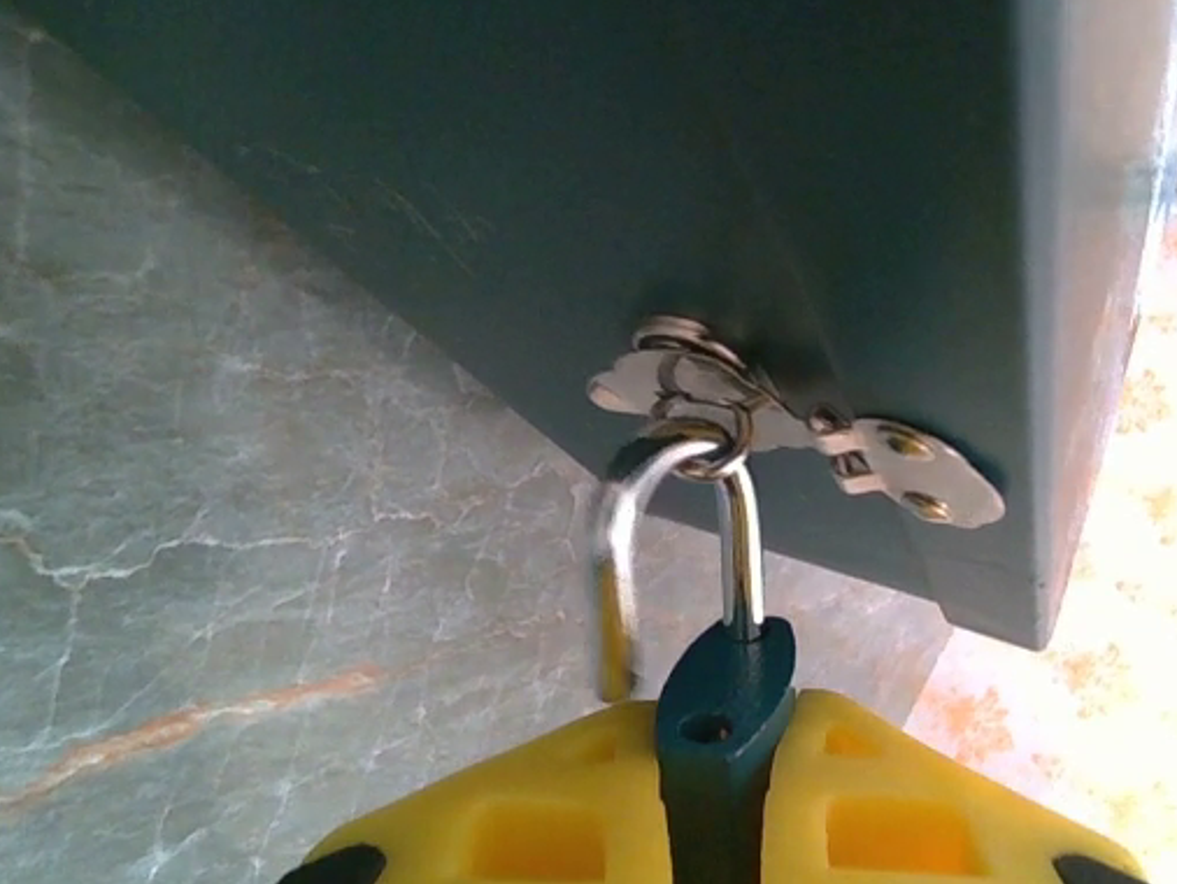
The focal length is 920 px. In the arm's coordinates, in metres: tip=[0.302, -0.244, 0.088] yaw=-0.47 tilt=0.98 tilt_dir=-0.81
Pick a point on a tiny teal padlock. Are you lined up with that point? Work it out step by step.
Tiny teal padlock: pixel (726, 694)
Where the gripper would land if lowered vertically: (272, 454)
Offset right in the image: about -0.001 m
Offset up in the image: about 0.016 m (as if seen from straight overhead; perspective puts the point's pixel below the landing spot)
Image right, in the arm's axes = (cos(yaw), sin(yaw)) = (cos(-0.47), sin(-0.47)) = (0.892, -0.453)
Image up, in the arm's axes = (-sin(yaw), cos(yaw)) = (0.453, 0.892)
Move = offset right * image right + offset up * image up = -0.001 * (0.892, -0.453) + 0.016 * (0.453, 0.892) = (0.006, 0.015) m
Goal = tip + move = (0.302, -0.244) + (0.006, 0.015) = (0.308, -0.229) m
Length of the move = sqrt(0.006^2 + 0.015^2) = 0.016 m
Lined up (within 0.02 m)? 0.016 < 0.02, so yes
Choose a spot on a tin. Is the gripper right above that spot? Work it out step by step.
Tin: pixel (550, 154)
Where the gripper would land if lowered vertically: (272, 454)
Offset right in the image: about 0.001 m
Offset up in the image: about 0.062 m
Image right, in the arm's axes = (cos(yaw), sin(yaw)) = (cos(-0.47), sin(-0.47)) = (0.892, -0.453)
Image up, in the arm's axes = (-sin(yaw), cos(yaw)) = (0.453, 0.892)
Move = offset right * image right + offset up * image up = 0.001 * (0.892, -0.453) + 0.062 * (0.453, 0.892) = (0.029, 0.055) m
Goal = tip + move = (0.302, -0.244) + (0.029, 0.055) = (0.331, -0.189) m
Length of the move = sqrt(0.029^2 + 0.055^2) = 0.062 m
Lined up (within 0.02 m)? 0.062 >= 0.02, so no
